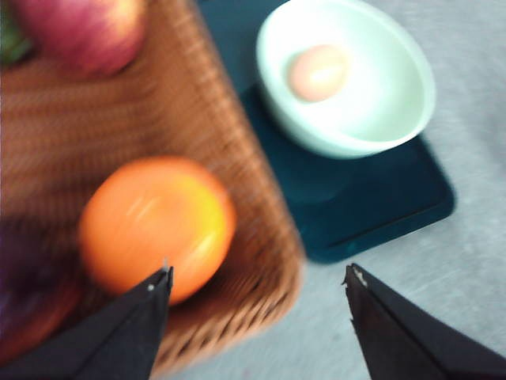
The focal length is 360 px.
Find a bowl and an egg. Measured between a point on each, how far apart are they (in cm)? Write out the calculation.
Bowl: pixel (383, 104), depth ≈ 31.6 cm
Egg: pixel (319, 71), depth ≈ 29.6 cm
Gap in the image plane ≈ 6.4 cm
Depth gap = 31.6 − 29.6 = 2.0 cm
Total distance = √(gap in the image plane² + depth gap²) = √(6.4² + 2.0²) = 6.7 cm
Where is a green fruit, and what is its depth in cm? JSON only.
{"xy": [14, 45], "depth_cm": 21.9}
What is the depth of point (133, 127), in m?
0.255
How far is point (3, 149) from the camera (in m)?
0.223
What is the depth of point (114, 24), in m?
0.216
